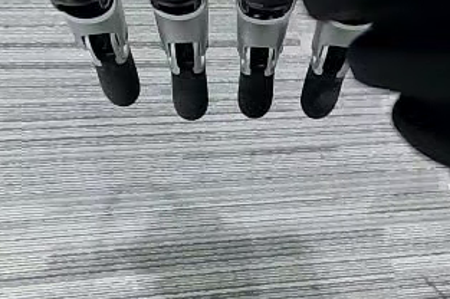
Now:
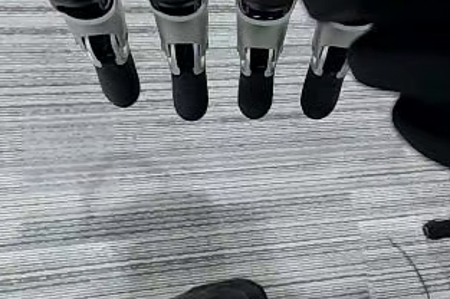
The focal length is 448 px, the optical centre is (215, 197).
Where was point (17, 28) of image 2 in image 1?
[53, 62]
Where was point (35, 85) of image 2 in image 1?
[67, 118]
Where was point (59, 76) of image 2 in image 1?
[91, 109]
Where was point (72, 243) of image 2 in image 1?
[99, 276]
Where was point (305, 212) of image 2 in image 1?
[335, 247]
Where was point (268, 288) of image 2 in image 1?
out of view
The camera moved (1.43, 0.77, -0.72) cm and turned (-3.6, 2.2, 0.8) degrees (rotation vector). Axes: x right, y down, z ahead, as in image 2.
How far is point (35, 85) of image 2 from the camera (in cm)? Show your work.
In image 1: (67, 118)
Lens distortion: small
Corrected for the turn = (67, 118) rotated by (3.6, -2.2, -0.8) degrees = (44, 90)
Parallax in x = 44 - 35 = 9 px, too small to triangulate
Depth ~ 56.8 cm
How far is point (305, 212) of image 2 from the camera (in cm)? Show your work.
In image 1: (335, 247)
Lens distortion: small
Corrected for the turn = (335, 247) rotated by (3.6, -2.2, -0.8) degrees = (317, 217)
Parallax in x = 317 - 305 = 12 px
Pixels from centre = 317 - 215 = 102 px
Depth = (focal length * move right - pixels from centre * move ahead) / parallax = (448 * 1.43 - 102 * (-0.72)) / 12 = (640.64 - (-73.44)) / 12 = 714.08 / 12 = 59.5 cm
